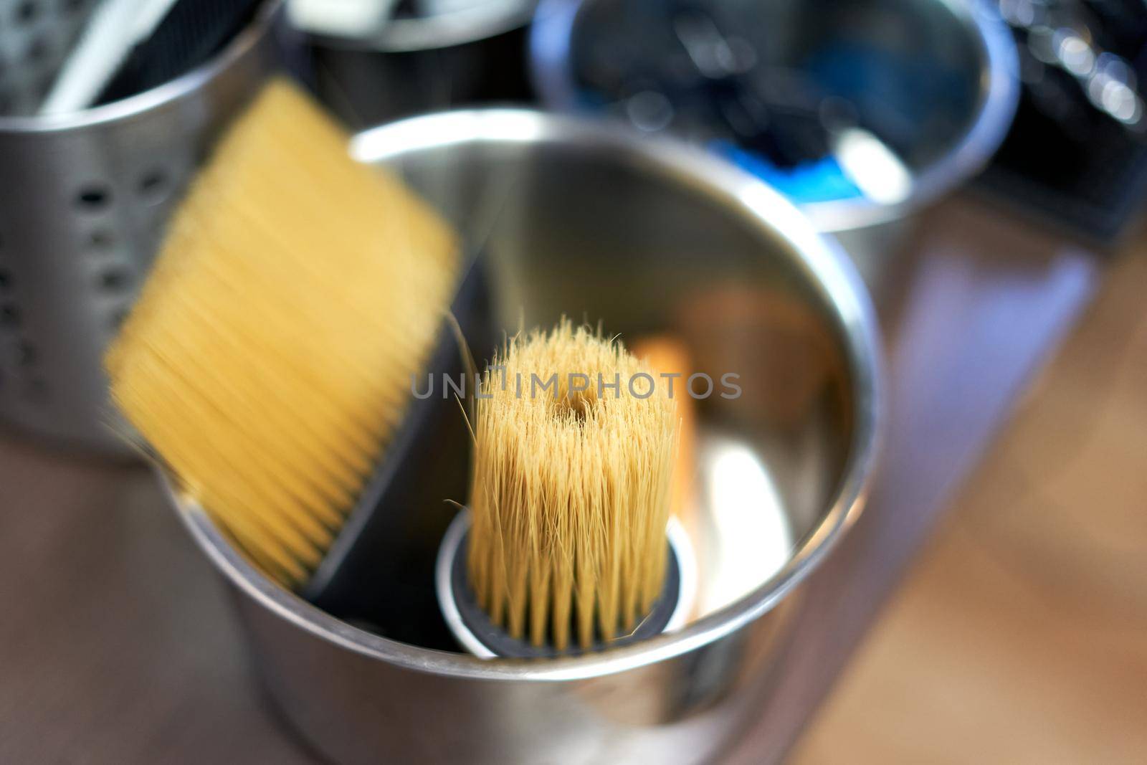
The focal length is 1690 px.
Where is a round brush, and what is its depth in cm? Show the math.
Pixel: (567, 504)
Opposite edges: (550, 655), (585, 327)
Span in pixels = √((585 - 550)² + (655 - 327)²) = 330 px
Physical span ≈ 5.4 cm
Distance = focal length × physical span / span in pixels = 1690 × 5.4 / 330 = 27.7 cm
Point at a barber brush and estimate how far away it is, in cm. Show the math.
Pixel: (284, 333)
Opposite edges: (262, 567), (312, 103)
Span in pixels = √((312 - 262)² + (567 - 103)²) = 467 px
Physical span ≈ 8.6 cm
Distance = focal length × physical span / span in pixels = 1690 × 8.6 / 467 = 31.1 cm
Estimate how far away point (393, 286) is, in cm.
33.2
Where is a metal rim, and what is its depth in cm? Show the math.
Pixel: (760, 218)
Opposite edges: (382, 659), (789, 206)
Span in pixels = √((789 - 382)² + (659 - 206)²) = 609 px
Physical span ≈ 11.7 cm
Distance = focal length × physical span / span in pixels = 1690 × 11.7 / 609 = 32.5 cm
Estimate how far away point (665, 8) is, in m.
0.434
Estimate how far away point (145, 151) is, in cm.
30.8
